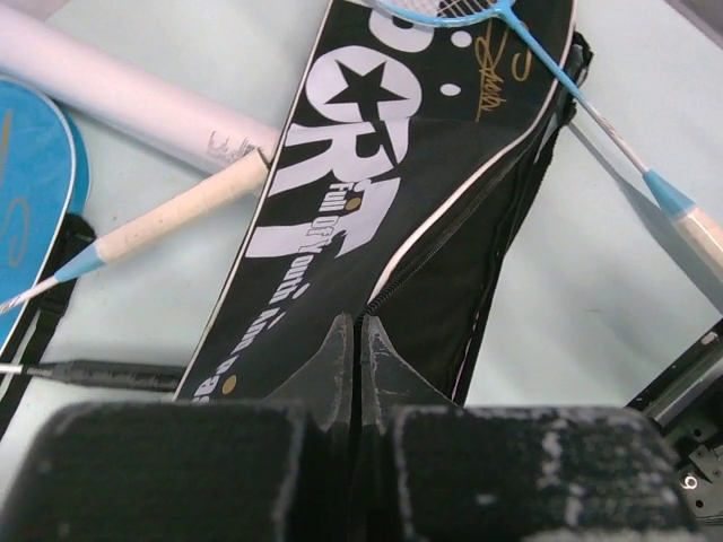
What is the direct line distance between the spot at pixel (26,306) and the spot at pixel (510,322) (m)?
Around 0.461 meters.
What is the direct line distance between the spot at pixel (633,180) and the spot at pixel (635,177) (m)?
Around 0.003 meters.
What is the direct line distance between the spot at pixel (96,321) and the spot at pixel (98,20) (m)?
Around 0.334 meters.
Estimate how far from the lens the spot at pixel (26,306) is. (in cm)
Around 42.3 centimeters.
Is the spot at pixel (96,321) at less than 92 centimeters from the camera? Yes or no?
Yes.
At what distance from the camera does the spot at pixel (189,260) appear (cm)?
Around 43.4 centimeters.
